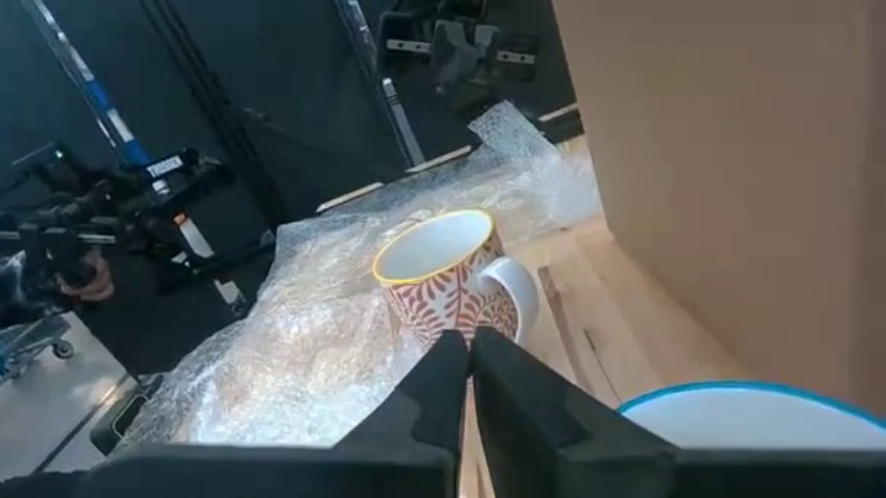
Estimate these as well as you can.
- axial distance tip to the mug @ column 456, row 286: 0.151 m
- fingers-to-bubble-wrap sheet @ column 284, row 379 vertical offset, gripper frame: 0.198 m down
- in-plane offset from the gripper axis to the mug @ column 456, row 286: 0.009 m right, 0.050 m down
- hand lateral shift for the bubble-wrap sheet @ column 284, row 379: 0.139 m left
